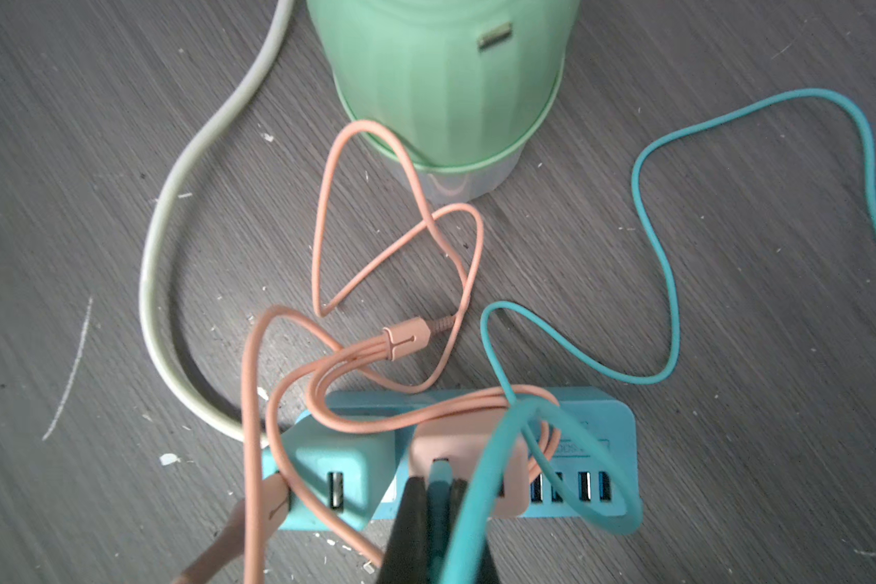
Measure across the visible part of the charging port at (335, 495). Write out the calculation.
Physical size ≈ 1.1 cm
Edges: (335, 472), (336, 509)
Size in the image = √((336 − 335)² + (509 − 472)²) = 37 px
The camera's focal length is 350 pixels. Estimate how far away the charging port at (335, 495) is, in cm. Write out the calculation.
Distance from the camera = focal length × physical size ÷ size in the image = 350 × 1.1 ÷ 37 = 10.4 cm
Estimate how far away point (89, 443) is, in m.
0.192
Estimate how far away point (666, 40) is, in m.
0.194
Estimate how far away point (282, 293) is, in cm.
19.2
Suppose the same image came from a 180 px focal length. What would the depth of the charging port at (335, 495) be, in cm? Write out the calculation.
Distance from the camera = focal length × physical size ÷ size in the image = 180 × 1.1 ÷ 37 = 5.4 cm
